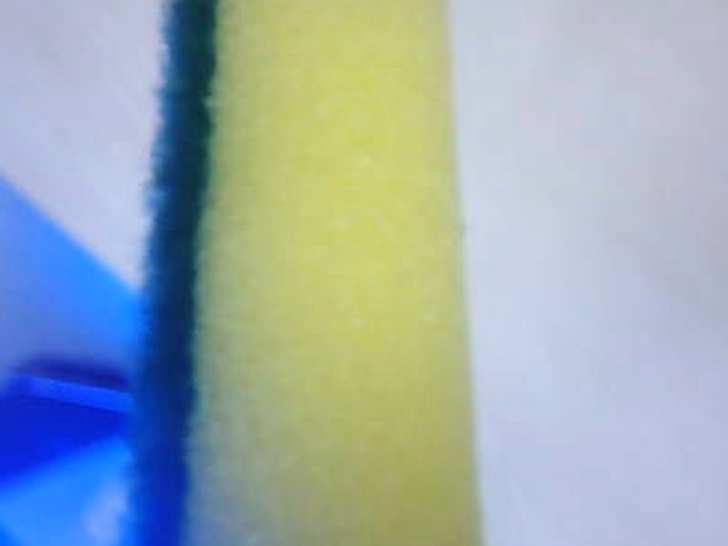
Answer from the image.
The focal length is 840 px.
point (723,329) z distance from camera: 232mm
point (46,196) z distance from camera: 269mm
point (531,194) z distance from camera: 242mm
point (570,314) z distance from camera: 239mm
